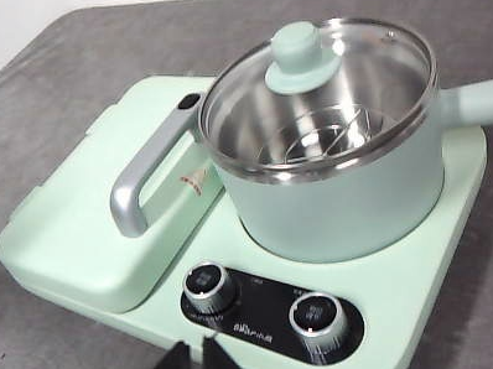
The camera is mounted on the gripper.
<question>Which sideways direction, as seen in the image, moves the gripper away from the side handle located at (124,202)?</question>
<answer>right</answer>
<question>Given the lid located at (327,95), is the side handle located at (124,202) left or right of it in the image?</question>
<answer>left</answer>
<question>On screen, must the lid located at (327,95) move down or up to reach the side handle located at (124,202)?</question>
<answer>down</answer>
